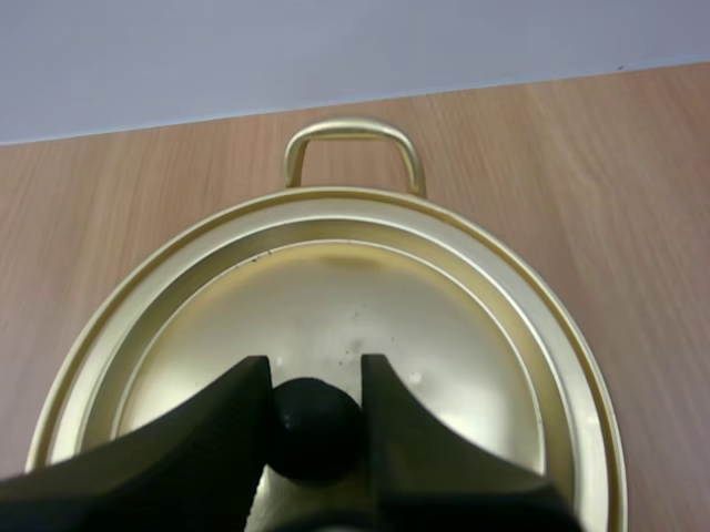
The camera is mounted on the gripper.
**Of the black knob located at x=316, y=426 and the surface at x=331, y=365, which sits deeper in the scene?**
The surface at x=331, y=365.

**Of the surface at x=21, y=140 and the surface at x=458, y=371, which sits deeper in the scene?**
The surface at x=21, y=140.

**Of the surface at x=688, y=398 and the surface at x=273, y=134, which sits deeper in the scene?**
The surface at x=273, y=134.

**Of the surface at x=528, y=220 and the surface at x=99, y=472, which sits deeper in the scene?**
The surface at x=528, y=220.

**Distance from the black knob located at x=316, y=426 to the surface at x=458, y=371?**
Around 0.051 meters.

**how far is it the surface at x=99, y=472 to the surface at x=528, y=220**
Around 0.215 meters.

